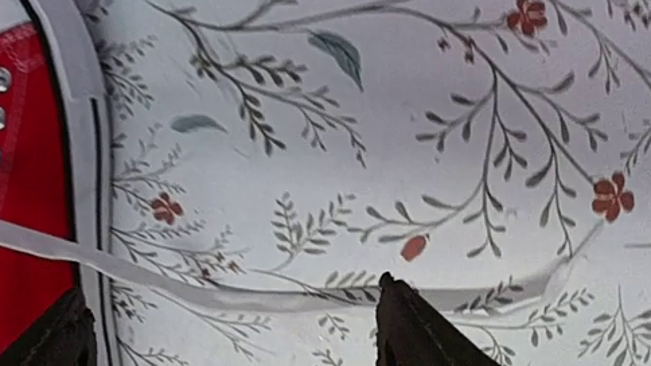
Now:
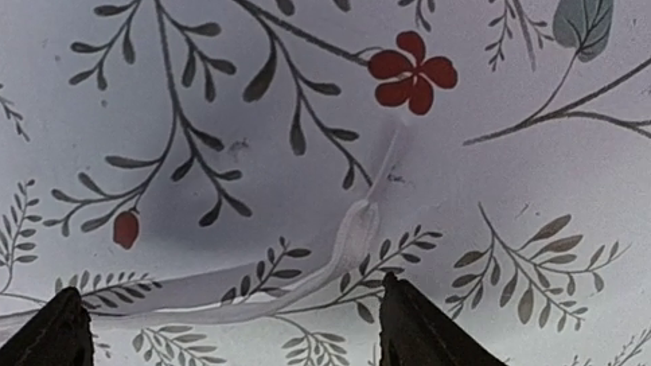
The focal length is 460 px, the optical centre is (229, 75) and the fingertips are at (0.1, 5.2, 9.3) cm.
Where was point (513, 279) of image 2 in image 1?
[619, 339]
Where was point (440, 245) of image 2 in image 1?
[591, 304]
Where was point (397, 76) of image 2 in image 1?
[606, 195]
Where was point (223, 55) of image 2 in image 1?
[523, 154]
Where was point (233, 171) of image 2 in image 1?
[502, 226]
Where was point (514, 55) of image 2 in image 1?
out of view
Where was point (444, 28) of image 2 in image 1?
[636, 176]
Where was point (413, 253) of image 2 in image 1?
[576, 305]
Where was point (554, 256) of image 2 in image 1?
[645, 332]
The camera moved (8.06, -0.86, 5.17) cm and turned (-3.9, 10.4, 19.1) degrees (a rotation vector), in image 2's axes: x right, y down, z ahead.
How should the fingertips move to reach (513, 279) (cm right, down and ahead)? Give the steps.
In image 1: (619, 339)
Lens distortion: too large to triangulate
Estimated depth ≈ 9.2 cm
Right of the camera ≈ 7.1 cm
Down from the camera ≈ 5.1 cm
From the fingertips = (right, down, depth) − fingertips = (7.1, 5.1, 9.2) − (0.1, 5.2, 9.3) = (7.0, -0.1, -0.1) cm
Would closing now pinch that exact spot? no
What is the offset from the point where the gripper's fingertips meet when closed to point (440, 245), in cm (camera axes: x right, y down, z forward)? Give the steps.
In image 1: (591, 304)
Lens distortion: too large to triangulate
Estimated depth ≈ 9.6 cm
Right of the camera ≈ 5.0 cm
Down from the camera ≈ 4.0 cm
From the fingertips = (right, down, depth) − fingertips = (5.0, 4.0, 9.6) − (0.1, 5.2, 9.3) = (4.9, -1.2, 0.3) cm
Would closing now pinch that exact spot? maybe
